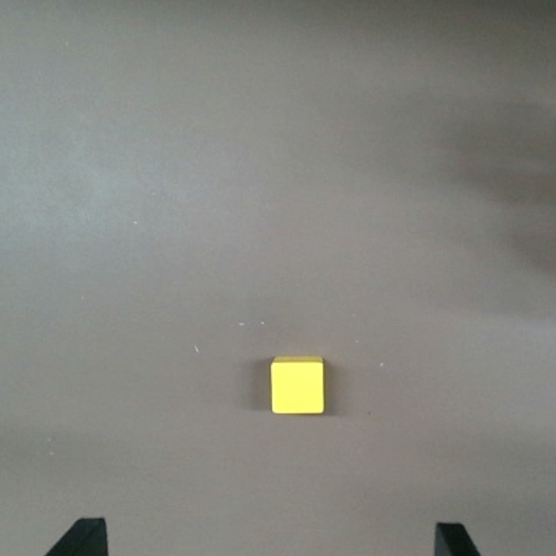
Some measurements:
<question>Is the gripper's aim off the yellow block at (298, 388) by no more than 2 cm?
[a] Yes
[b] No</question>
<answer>[b] No</answer>
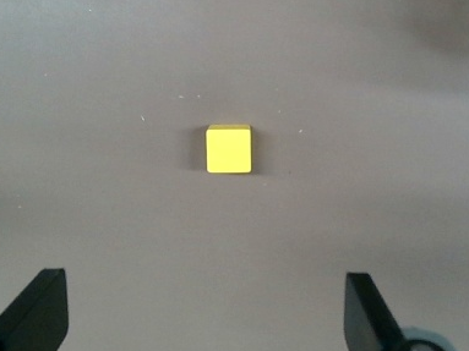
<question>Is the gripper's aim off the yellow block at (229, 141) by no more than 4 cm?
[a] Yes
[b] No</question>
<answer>[a] Yes</answer>
